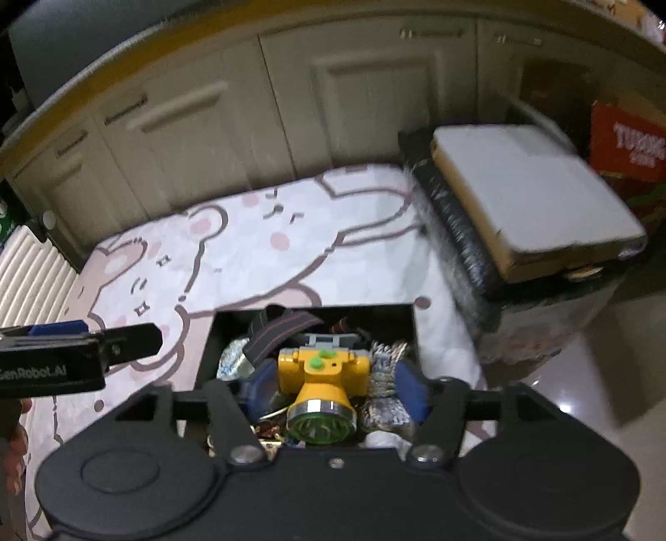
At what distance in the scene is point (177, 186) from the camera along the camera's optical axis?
1.769 ft

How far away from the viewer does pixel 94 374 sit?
95 millimetres

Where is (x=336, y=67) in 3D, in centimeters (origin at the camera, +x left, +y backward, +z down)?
(0.6, -39.9, -34.9)

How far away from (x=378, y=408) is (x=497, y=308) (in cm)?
14.5

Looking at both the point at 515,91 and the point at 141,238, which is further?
the point at 141,238

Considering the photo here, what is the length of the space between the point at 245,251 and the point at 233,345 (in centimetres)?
18.8

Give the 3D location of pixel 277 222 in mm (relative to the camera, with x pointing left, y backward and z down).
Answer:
(99, -482, -107)

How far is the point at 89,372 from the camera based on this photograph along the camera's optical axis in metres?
0.093

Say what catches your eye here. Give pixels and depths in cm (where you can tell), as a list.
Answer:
- white board (537, 187): 26.8 cm
- wrapped black block (458, 233): 31.5 cm
- black box (410, 329)
- cartoon mat (258, 266): 42.4 cm

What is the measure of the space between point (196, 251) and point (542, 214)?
1.602 ft

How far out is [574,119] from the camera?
42.4cm

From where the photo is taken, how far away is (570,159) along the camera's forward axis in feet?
0.969

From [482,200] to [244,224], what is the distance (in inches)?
14.72

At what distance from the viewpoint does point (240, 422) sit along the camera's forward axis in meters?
0.066

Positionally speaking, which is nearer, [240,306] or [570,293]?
[570,293]

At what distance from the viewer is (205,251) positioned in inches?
18.35

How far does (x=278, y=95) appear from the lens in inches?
16.89

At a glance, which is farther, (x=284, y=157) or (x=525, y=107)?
(x=284, y=157)
